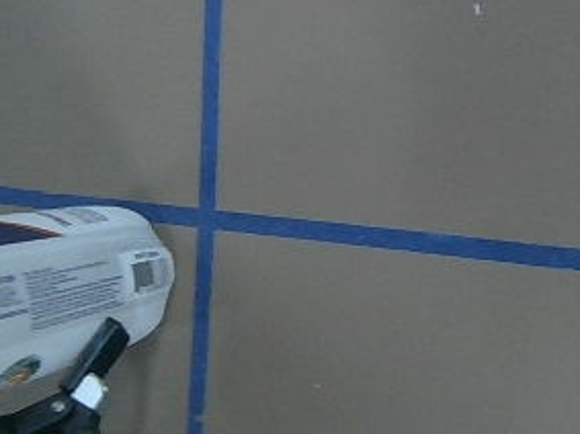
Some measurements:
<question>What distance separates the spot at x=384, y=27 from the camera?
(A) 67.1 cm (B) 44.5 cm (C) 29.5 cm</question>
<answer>(B) 44.5 cm</answer>
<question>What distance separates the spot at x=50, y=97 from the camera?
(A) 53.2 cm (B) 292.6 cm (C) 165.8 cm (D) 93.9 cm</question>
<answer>(A) 53.2 cm</answer>
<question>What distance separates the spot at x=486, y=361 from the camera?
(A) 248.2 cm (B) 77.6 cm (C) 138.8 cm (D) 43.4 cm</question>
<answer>(D) 43.4 cm</answer>
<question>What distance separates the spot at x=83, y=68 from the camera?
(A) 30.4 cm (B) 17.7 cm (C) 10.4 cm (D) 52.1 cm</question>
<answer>(D) 52.1 cm</answer>
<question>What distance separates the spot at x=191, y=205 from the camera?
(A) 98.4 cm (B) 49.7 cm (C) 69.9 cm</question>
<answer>(B) 49.7 cm</answer>
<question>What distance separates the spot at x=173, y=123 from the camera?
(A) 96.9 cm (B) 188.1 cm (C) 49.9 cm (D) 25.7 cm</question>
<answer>(C) 49.9 cm</answer>
